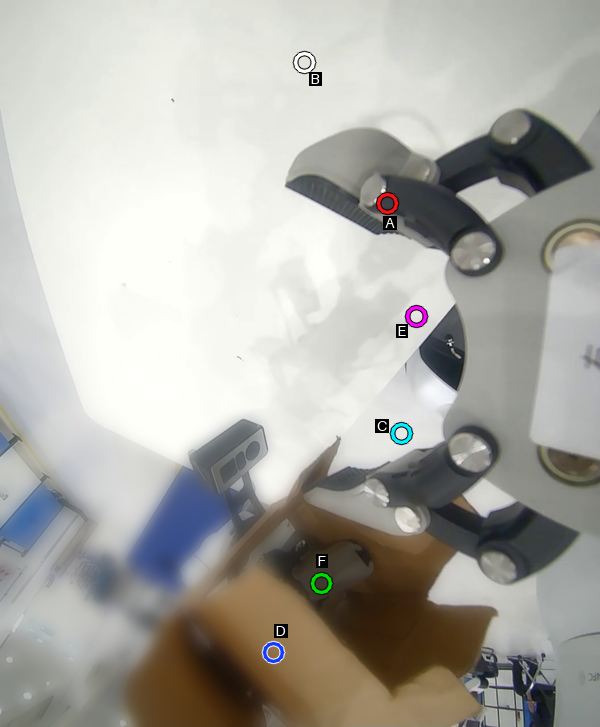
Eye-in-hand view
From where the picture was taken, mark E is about 303 millimeters away.
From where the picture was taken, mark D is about 91 millimeters away.
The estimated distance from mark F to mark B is 373 millimeters.
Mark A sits 68 millimeters from the camera.
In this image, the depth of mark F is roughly 153 millimeters.
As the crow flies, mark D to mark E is 301 millimeters.
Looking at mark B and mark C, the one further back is mark C.
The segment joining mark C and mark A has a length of 1491 millimeters.
